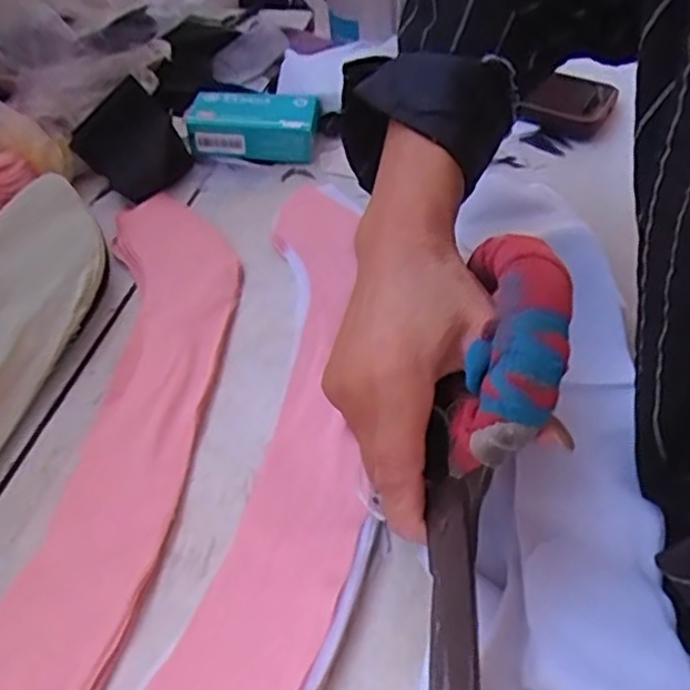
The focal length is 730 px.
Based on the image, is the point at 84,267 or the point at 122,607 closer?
the point at 122,607

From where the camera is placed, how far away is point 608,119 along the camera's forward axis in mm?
603

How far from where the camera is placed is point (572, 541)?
0.315 meters

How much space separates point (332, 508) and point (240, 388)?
0.354 ft

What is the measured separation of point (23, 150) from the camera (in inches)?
21.18

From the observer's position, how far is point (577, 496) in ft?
1.078

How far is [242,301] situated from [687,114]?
0.977 feet

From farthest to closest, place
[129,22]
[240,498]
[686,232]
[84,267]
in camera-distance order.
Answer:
[129,22]
[84,267]
[240,498]
[686,232]

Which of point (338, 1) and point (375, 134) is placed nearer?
point (375, 134)

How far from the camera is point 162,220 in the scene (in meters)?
0.557

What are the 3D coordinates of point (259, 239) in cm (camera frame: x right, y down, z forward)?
(-6.2, -7.7, 52.8)

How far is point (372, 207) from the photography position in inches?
13.84

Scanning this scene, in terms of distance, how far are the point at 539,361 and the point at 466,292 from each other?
0.053 meters

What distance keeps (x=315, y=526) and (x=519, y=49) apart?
0.856 feet

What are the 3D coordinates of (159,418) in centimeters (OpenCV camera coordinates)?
(-10.6, 4.2, 41.6)

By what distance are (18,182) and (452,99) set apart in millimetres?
332

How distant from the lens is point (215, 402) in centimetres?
42.5

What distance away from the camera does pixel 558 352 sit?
0.270 meters

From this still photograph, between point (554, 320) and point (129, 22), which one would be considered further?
point (129, 22)

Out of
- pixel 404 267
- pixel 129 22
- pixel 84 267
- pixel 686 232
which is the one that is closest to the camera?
pixel 686 232

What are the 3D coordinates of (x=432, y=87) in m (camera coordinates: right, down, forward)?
(0.042, -0.124, 0.350)

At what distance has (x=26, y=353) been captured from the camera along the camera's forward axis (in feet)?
1.412

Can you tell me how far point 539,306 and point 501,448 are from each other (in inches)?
2.17
